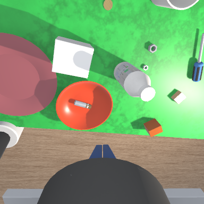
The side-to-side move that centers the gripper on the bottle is 6.7 cm to the right.
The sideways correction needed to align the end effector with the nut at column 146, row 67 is 12.9 cm to the right.
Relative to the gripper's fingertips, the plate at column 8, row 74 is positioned 22.9 cm to the left, 4.7 cm up and 22.6 cm forward.
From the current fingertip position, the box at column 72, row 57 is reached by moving 6.0 cm to the left, 8.7 cm up and 17.3 cm forward.
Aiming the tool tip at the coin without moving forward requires 1.3 cm to the right and 19.9 cm up.
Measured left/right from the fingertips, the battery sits 5.5 cm to the left.
